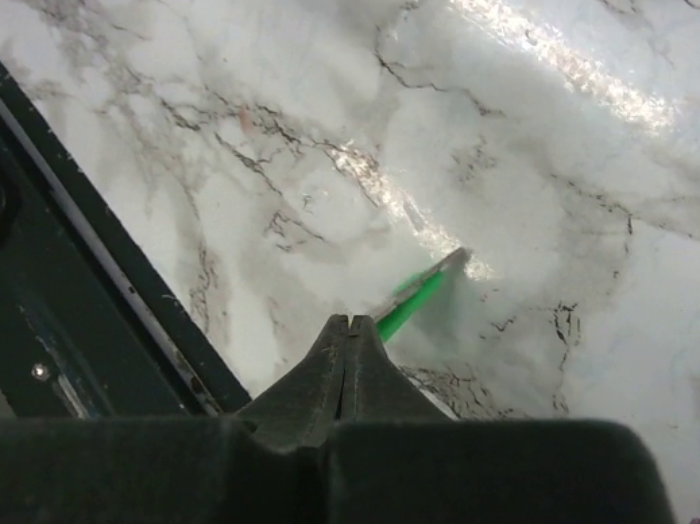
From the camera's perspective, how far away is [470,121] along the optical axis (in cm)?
17.9

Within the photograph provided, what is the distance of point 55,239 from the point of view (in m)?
0.315

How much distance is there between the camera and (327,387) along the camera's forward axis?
0.308 ft

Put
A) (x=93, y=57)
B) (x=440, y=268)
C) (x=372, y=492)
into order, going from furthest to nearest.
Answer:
(x=93, y=57)
(x=440, y=268)
(x=372, y=492)

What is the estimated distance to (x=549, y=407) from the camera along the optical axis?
17.0 centimetres

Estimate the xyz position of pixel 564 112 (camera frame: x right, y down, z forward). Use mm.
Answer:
(67, -47, 163)

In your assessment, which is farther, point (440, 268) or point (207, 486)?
point (440, 268)

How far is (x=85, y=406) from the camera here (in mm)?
303

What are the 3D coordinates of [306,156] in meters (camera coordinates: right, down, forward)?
(-0.017, -0.043, 0.216)

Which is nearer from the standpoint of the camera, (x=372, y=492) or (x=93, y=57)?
(x=372, y=492)

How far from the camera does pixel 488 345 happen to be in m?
0.180

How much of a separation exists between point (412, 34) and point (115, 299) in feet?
0.686

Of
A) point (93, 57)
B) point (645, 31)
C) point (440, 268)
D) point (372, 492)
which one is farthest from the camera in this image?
point (93, 57)

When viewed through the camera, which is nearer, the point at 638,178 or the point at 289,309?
the point at 638,178

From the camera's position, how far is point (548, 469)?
0.031 meters

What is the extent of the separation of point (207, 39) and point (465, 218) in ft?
0.487

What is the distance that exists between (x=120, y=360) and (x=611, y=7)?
275 millimetres

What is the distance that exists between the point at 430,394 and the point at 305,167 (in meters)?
0.102

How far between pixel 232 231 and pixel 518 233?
0.127 metres

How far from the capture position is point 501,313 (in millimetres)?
177

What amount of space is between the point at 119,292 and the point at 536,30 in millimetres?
245

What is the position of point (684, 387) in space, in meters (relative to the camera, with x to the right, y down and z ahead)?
(0.098, 0.037, 0.150)

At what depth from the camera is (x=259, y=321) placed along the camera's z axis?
9.23 inches
